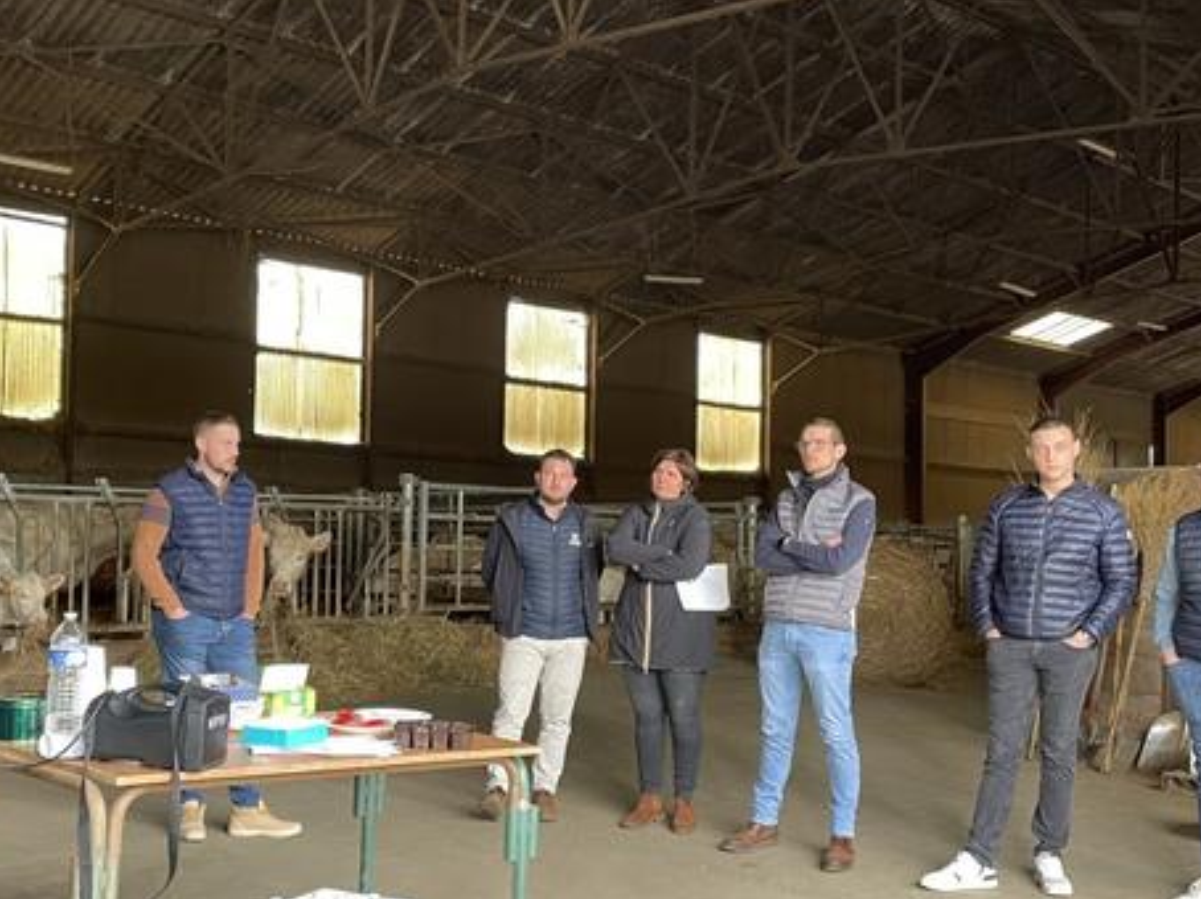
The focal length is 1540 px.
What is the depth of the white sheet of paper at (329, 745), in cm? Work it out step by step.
Edges: (245, 743), (395, 746)
True span ≈ 37.4 cm
Span in the image = √((395 - 245)² + (746 - 743)²) = 150 px
Depth = focal length × true span / span in the image = 1540 × 37.4 / 150 = 384.0 cm
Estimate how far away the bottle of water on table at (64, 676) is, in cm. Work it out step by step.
Edges: (71, 611), (60, 757)
True span ≈ 34.2 cm
Span in the image = √((71 - 60)² + (757 - 611)²) = 146 px
Depth = focal length × true span / span in the image = 1540 × 34.2 / 146 = 360.7 cm
